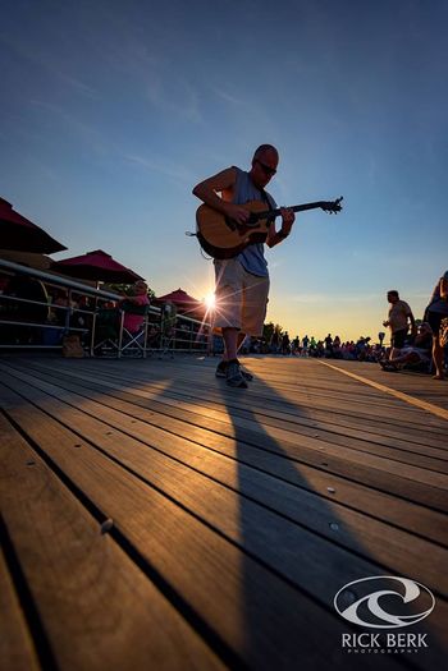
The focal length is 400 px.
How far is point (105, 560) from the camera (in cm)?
84.3
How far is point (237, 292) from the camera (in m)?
2.73
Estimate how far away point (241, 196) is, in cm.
281.8
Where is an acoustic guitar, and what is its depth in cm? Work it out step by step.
Position in the image: (248, 231)
Edge pixels: (197, 238), (341, 201)
Apparent size = √((341 − 197)² + (238 − 201)²) = 149 px
Physical size ≈ 103.8 cm
Depth = focal length × physical size ÷ apparent size = 400 × 103.8 ÷ 149 = 278.7 cm
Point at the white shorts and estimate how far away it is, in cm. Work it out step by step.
Position in the image: (240, 298)
Edge pixels: (227, 258), (251, 335)
Apparent size = √((251 − 227)² + (335 − 258)²) = 81 px
Physical size ≈ 56.1 cm
Depth = focal length × physical size ÷ apparent size = 400 × 56.1 ÷ 81 = 277.0 cm
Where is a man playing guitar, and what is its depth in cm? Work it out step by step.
Position in the image: (245, 265)
Edge pixels: (234, 385), (263, 145)
Apparent size = √((263 − 234)² + (385 − 145)²) = 242 px
Physical size ≈ 170.3 cm
Depth = focal length × physical size ÷ apparent size = 400 × 170.3 ÷ 242 = 281.5 cm
